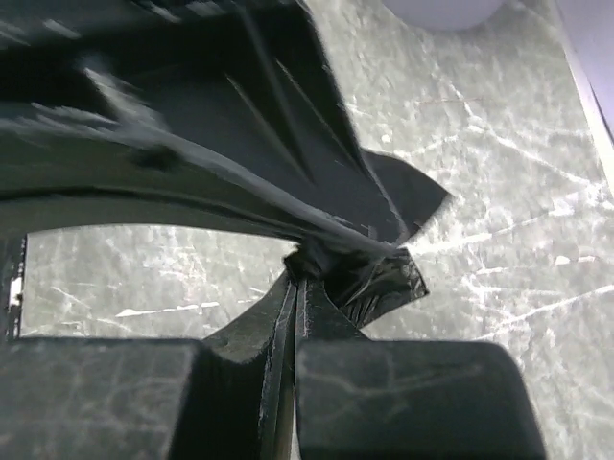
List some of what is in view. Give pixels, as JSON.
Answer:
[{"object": "bag", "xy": [384, 280]}]

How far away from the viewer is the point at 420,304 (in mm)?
423

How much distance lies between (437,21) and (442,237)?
0.30 m

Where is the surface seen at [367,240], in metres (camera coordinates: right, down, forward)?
(0.016, 0.004, 0.111)

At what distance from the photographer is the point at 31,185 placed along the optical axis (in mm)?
66

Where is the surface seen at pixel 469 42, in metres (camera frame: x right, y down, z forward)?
(0.215, -0.257, 0.517)

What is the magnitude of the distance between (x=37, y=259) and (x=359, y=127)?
0.41 m

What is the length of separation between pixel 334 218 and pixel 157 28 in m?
0.06

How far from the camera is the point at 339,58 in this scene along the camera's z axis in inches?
19.84

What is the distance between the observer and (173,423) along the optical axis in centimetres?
3.0

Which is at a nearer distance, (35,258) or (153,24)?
(153,24)

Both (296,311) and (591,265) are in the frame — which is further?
(591,265)

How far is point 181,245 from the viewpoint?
43.2cm

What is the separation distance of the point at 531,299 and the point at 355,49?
0.39 m

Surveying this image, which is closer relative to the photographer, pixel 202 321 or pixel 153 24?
pixel 153 24

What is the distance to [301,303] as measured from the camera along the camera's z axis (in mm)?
103

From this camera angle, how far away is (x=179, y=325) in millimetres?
409

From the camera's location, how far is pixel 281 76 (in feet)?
0.34
